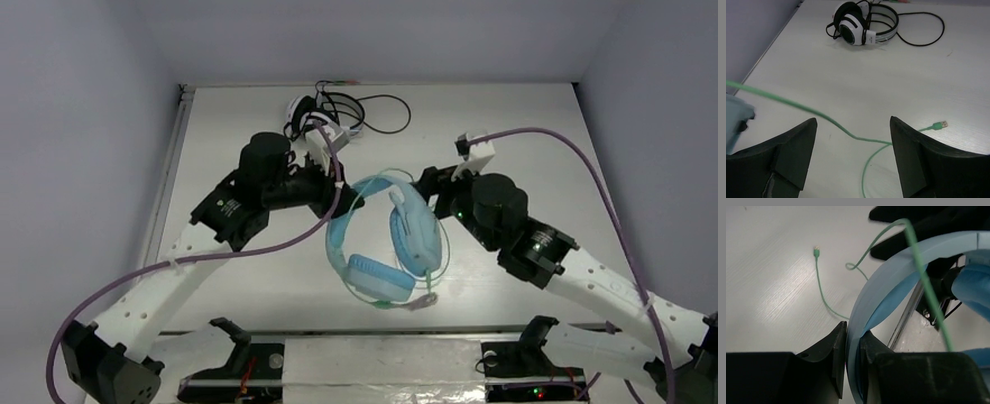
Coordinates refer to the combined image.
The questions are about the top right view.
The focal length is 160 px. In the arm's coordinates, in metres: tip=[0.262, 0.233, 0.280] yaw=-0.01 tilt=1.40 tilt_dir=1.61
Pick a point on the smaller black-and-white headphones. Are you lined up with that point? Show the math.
Smaller black-and-white headphones: at (863, 27)
Spot straight below the gripper: (887, 162)
Error right in the picture ≈ -0.022 m
Error up in the picture ≈ 0.350 m
Picture right, in the arm's axes = (cos(yaw), sin(yaw)) = (cos(-0.01), sin(-0.01)) = (1.000, -0.010)
Picture up, in the arm's axes = (-sin(yaw), cos(yaw)) = (0.010, 1.000)
Move = error right × picture right + error up × picture up = -0.022 × (1.000, -0.010) + 0.350 × (0.010, 1.000) = (-0.018, 0.350) m
New position = tip + move = (0.262, 0.233) + (-0.018, 0.350) = (0.244, 0.583) m
Distance to move = √((-0.018)² + 0.350²) = 0.350 m
Lined up (within 0.02 m)? 0.350 ≥ 0.02, so no
